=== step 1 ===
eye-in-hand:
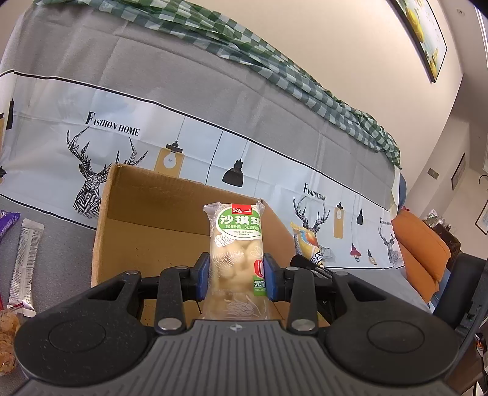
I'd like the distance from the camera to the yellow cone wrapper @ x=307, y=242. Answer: 23.4 centimeters.
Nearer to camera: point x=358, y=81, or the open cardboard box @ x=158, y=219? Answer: The open cardboard box @ x=158, y=219.
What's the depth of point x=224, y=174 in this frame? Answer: 55.8 centimeters.
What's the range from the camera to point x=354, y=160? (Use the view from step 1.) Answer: 79.9 centimeters.
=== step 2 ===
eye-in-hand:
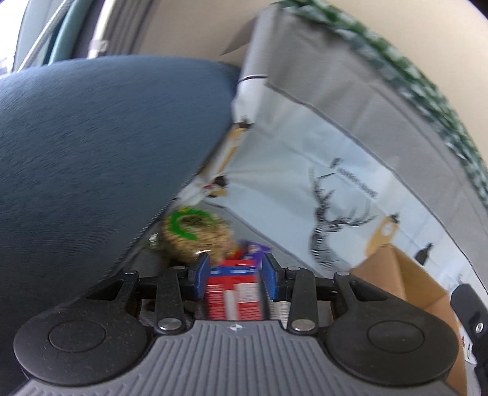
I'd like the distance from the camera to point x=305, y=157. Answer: 44.0 centimeters.
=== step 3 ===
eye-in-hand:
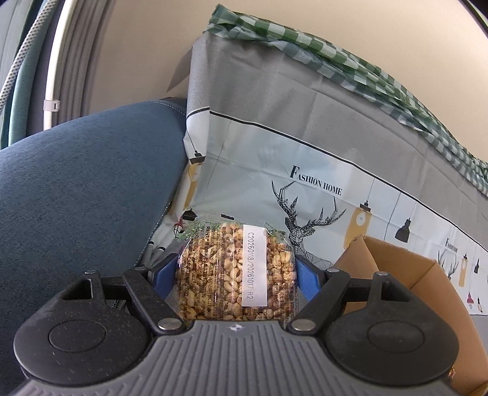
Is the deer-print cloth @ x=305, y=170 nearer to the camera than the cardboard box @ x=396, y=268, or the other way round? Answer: The cardboard box.
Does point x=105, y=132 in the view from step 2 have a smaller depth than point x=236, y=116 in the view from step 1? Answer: Yes.
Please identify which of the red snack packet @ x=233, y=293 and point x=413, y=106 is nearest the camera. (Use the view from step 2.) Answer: The red snack packet @ x=233, y=293.
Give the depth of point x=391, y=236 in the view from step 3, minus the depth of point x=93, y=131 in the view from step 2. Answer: 39.4 centimeters.
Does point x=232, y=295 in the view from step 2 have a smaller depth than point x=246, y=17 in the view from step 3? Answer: Yes.
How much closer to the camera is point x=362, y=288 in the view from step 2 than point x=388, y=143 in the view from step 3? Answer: 38.6 centimeters.
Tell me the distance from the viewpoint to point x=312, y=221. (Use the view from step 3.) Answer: 48.5 centimeters.
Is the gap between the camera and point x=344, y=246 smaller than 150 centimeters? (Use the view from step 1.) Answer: Yes.
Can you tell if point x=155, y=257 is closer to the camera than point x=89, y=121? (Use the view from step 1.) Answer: Yes.
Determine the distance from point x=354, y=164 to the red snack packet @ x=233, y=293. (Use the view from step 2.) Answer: 37.0 centimeters.
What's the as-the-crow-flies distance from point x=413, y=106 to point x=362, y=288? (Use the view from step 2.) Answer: 51.1 centimeters.
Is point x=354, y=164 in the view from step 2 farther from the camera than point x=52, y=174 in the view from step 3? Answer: Yes.
